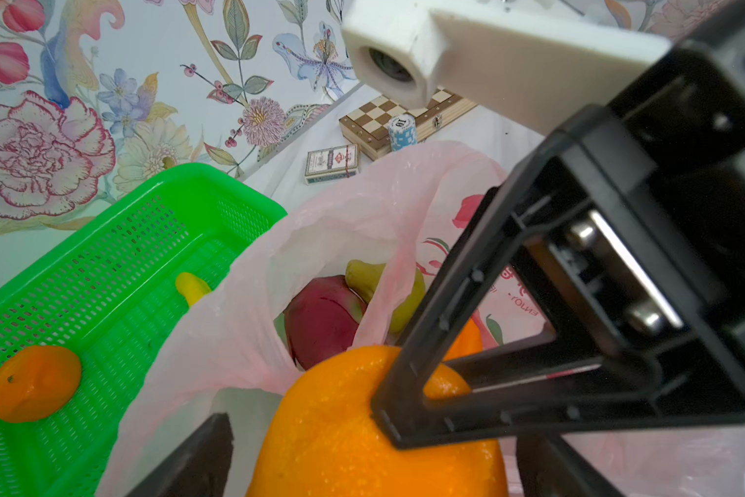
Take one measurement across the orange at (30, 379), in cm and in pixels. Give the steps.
Physical span ≈ 7.2 cm
Edge pixels: (13, 356), (55, 411)
Apparent span = √((55 − 13)² + (411 − 356)²) = 69 px
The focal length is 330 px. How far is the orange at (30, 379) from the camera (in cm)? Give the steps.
Distance = focal length × physical span / apparent span = 330 × 7.2 / 69 = 34.4 cm
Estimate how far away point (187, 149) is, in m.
0.538
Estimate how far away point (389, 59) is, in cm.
10.4
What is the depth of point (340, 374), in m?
0.095
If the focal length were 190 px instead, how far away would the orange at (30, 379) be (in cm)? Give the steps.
Distance = focal length × physical span / apparent span = 190 × 7.2 / 69 = 19.8 cm
